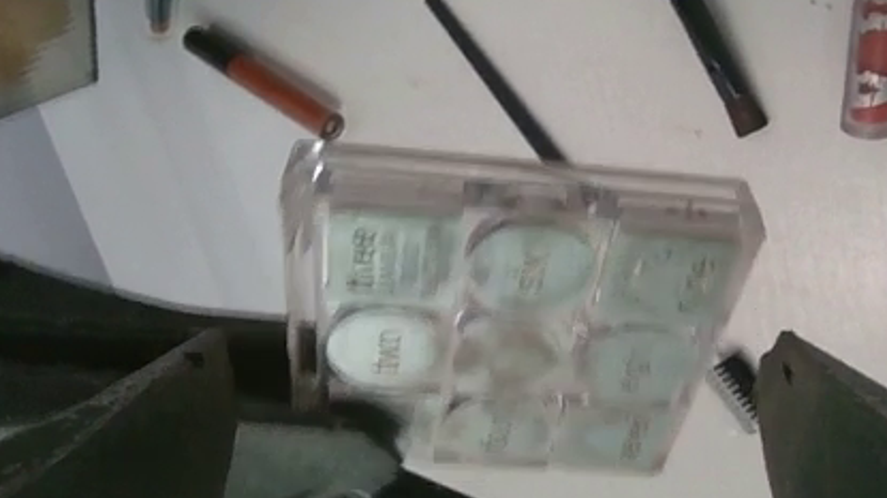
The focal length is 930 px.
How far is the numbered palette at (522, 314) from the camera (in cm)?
15.2
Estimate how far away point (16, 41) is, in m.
0.38
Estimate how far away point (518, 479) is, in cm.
39.9
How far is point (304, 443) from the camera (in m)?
0.16
